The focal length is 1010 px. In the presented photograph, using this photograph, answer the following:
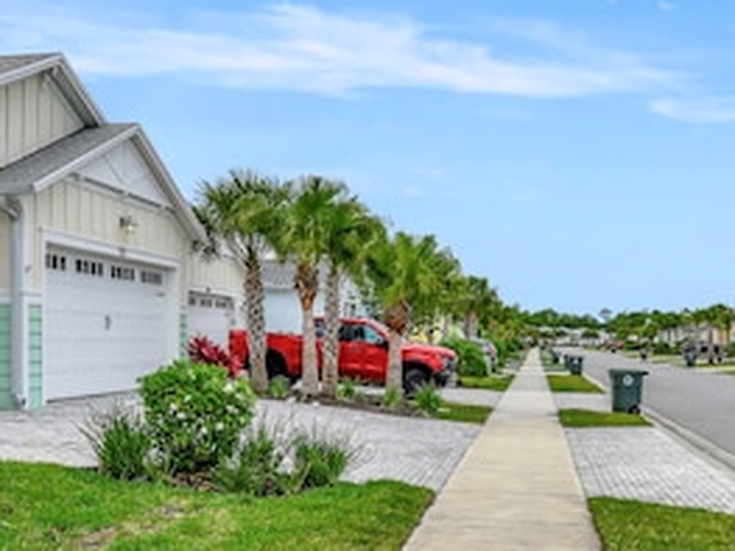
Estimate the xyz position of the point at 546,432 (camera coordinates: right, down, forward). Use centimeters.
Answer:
(308, 270, 1722)

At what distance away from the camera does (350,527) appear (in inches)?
312

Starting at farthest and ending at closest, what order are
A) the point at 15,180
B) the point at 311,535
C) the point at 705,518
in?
the point at 15,180 → the point at 705,518 → the point at 311,535

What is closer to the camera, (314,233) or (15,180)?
(15,180)

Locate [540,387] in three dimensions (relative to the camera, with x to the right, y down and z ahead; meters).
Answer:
(5.64, 3.66, 32.60)

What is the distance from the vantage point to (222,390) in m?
10.1

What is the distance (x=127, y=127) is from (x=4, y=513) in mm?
12861

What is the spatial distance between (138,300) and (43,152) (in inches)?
159

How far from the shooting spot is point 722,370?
178ft

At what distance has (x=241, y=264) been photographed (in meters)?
26.9

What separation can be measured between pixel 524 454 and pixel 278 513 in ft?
20.6

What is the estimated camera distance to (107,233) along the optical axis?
1908 centimetres

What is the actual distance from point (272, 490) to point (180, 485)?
0.91 metres

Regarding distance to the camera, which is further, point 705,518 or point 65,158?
point 65,158

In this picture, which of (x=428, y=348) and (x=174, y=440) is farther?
(x=428, y=348)

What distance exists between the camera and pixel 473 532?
8.22 m

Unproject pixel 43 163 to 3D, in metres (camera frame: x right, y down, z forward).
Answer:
(-5.37, -1.83, 17.12)

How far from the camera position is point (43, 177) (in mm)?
16153

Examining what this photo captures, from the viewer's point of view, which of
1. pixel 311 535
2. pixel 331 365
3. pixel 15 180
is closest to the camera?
pixel 311 535

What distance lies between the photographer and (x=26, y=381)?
15977 millimetres

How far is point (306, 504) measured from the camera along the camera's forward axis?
8.79 meters

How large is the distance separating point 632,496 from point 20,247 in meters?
10.3

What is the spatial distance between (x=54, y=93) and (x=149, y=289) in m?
4.61
